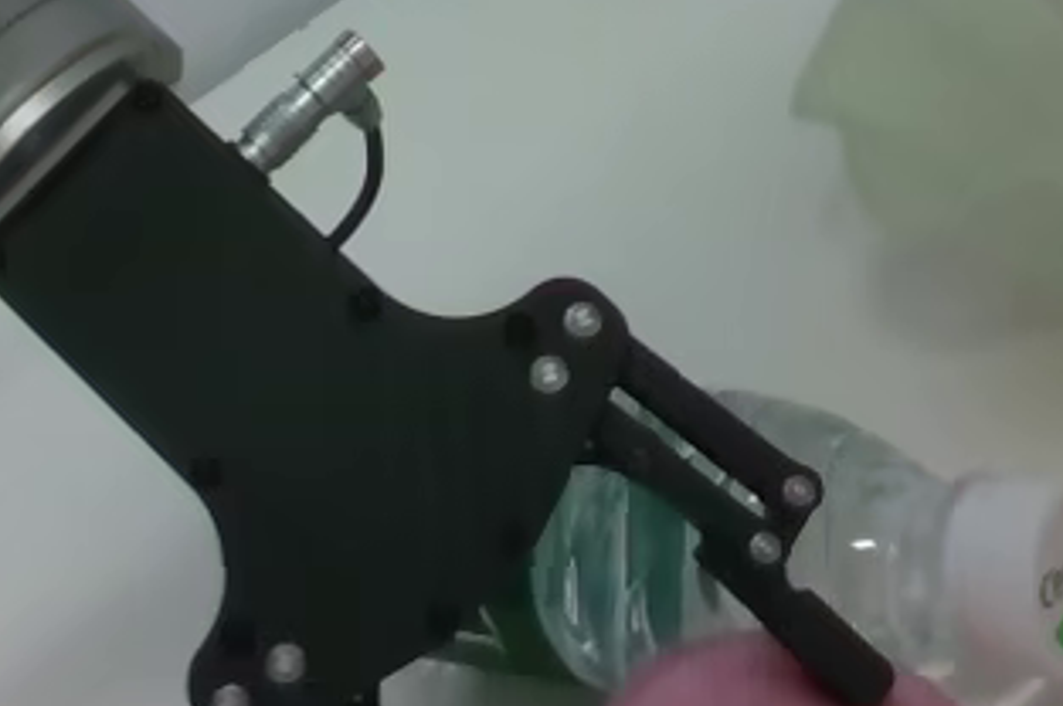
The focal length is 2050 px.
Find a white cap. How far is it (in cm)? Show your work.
Pixel: (1027, 554)
Edges: (1032, 480), (1032, 680)
Size in the image = 680 - 480 = 200 px
Real size: about 3.2 cm
Depth = focal length * real size / size in the image = 2050 * 3.2 / 200 = 32.8 cm
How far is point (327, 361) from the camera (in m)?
0.295
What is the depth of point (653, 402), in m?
0.299
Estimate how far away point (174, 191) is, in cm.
30.4
